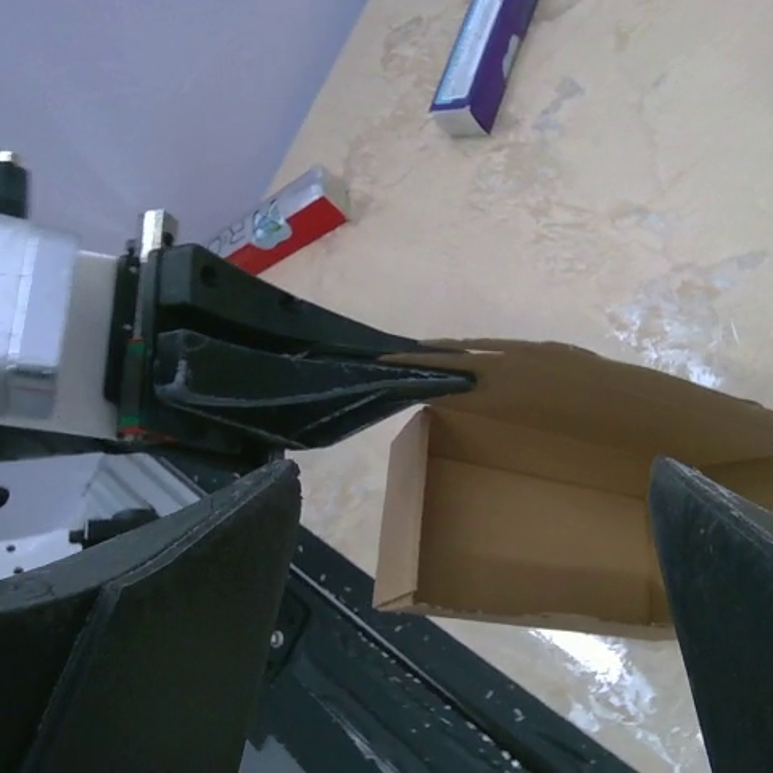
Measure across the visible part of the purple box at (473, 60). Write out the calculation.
Actual span ≈ 5.7 cm
Edges: (452, 52), (509, 74)
Span in the image = √((509 - 452)² + (74 - 52)²) = 61 px
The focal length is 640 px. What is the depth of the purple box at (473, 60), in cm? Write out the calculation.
Distance = focal length · actual span / span in the image = 640 · 5.7 / 61 = 59.8 cm
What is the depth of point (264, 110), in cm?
74.7
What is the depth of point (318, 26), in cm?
76.1
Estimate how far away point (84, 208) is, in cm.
64.5
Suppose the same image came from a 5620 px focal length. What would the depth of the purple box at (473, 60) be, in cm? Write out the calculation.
Distance = focal length · actual span / span in the image = 5620 · 5.7 / 61 = 525.1 cm
